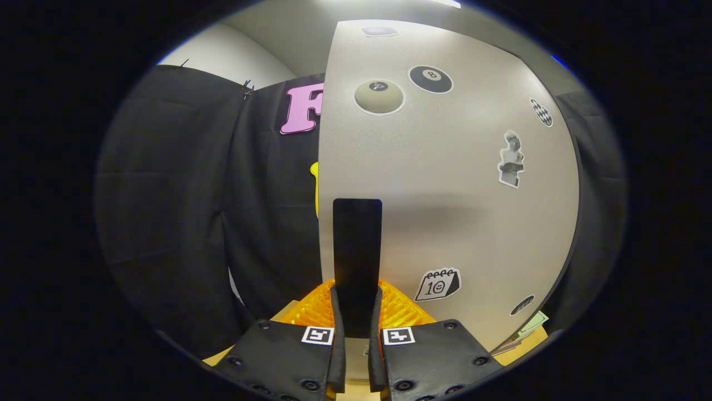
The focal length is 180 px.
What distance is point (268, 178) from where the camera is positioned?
1.874 ft

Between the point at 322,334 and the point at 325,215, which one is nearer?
the point at 322,334

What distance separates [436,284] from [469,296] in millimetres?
52

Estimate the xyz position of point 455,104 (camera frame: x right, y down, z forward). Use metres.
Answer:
(0.096, -0.110, 0.128)

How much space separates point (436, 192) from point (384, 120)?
0.274ft

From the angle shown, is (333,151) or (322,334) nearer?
(322,334)

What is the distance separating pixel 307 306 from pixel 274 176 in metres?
0.575

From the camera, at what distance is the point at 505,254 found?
130 mm

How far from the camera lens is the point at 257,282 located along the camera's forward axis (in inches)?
24.49

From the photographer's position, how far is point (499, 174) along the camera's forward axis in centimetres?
12.7

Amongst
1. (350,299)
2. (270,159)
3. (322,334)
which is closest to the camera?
(322,334)

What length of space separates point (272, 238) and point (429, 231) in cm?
61.0

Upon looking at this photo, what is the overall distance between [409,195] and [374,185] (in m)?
0.030

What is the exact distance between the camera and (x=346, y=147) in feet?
0.466

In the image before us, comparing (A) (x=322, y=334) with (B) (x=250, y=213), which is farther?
(B) (x=250, y=213)

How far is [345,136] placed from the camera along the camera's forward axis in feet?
0.465

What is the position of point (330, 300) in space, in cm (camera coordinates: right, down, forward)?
(-1.7, 7.0, 9.9)

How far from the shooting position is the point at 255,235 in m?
0.598

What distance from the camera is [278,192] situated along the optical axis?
0.576 m

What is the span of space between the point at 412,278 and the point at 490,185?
0.123 metres

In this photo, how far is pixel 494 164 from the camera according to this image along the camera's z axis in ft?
0.419

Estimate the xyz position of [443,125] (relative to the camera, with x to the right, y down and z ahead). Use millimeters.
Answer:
(78, -81, 131)

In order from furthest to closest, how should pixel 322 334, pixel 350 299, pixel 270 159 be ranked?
1. pixel 270 159
2. pixel 350 299
3. pixel 322 334
